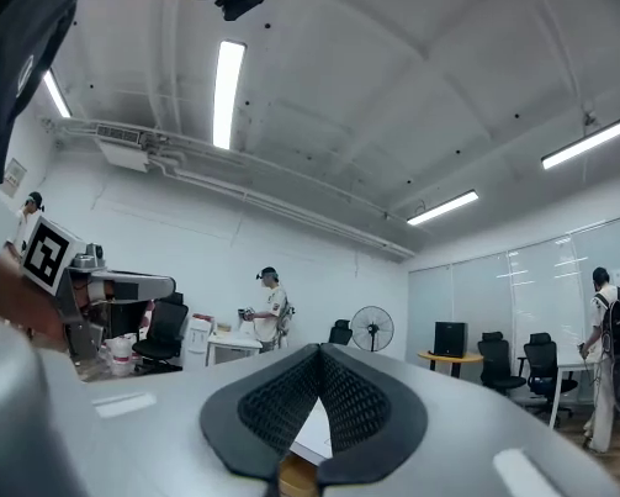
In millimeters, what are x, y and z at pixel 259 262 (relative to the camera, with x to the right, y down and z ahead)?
(-904, 237, 3277)

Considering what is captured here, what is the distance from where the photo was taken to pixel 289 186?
3.764m

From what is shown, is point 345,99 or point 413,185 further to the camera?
point 413,185

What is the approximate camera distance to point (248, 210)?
346.5 cm

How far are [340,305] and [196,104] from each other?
172.05 inches

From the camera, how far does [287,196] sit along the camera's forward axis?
3.709 m

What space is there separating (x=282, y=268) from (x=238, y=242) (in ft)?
3.025

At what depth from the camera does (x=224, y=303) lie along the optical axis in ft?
9.389

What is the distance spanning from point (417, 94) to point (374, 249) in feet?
10.731

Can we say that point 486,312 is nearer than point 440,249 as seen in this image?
Yes

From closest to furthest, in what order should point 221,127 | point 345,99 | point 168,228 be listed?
point 221,127 → point 345,99 → point 168,228

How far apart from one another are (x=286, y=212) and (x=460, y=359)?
136.73 inches

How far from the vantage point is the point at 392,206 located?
4.020 metres

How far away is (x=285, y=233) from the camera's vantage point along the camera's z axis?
3614 millimetres

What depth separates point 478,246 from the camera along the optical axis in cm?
284.6

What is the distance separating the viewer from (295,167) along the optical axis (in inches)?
142.73

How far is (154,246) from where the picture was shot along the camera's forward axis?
2665mm

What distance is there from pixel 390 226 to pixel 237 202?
364.7cm

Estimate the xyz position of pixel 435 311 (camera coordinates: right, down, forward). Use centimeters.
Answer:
(269.3, 134.3, 337.1)

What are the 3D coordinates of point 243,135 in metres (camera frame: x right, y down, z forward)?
(-1.185, -1.993, 2.949)

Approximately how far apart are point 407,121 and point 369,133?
0.619 m

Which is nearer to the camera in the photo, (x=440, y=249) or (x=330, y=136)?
(x=330, y=136)

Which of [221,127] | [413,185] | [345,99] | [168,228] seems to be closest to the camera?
[221,127]
